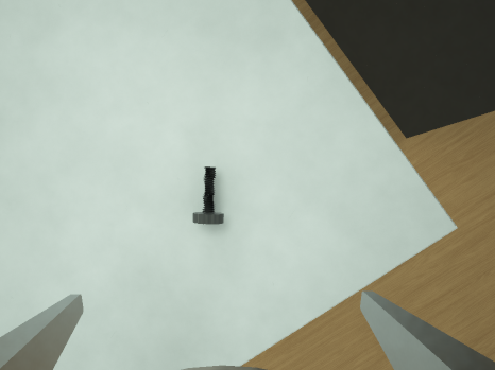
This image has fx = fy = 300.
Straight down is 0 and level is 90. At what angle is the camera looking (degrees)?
1

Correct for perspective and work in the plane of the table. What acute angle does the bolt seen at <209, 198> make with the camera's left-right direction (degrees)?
88

